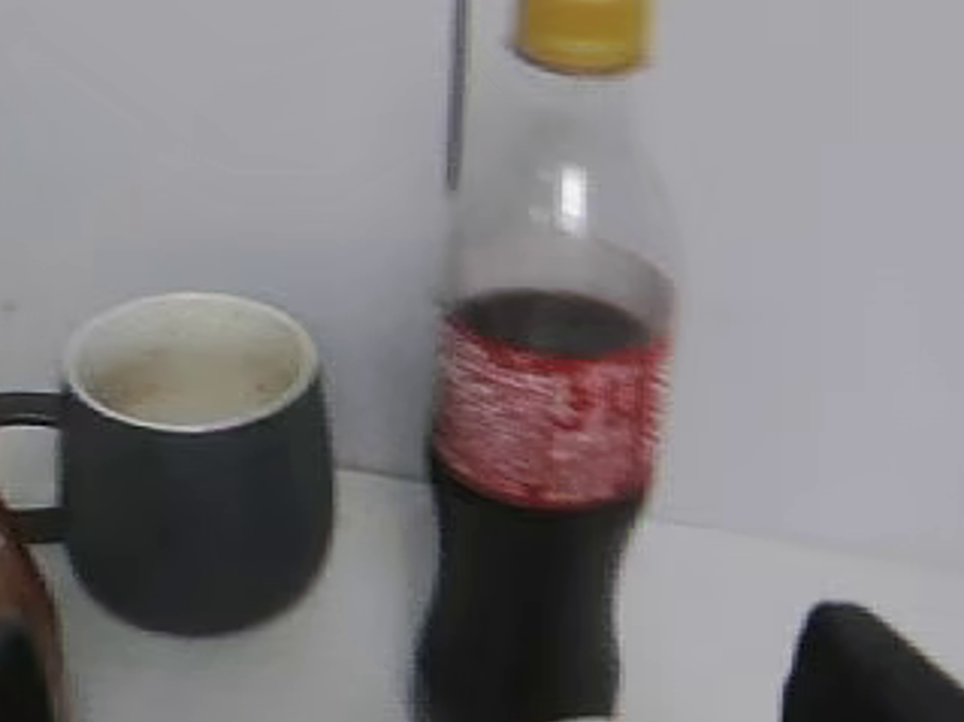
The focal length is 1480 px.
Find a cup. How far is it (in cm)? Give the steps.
Pixel: (194, 509)
Edge pixels: (131, 302), (219, 631)
Apparent size = √((219 − 131)² + (631 − 302)²) = 341 px
Actual size ≈ 10.8 cm
Depth = focal length × actual size / apparent size = 1480 × 10.8 / 341 = 46.9 cm
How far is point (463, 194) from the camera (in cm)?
48.1
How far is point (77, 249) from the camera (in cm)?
52.9
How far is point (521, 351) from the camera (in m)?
0.339
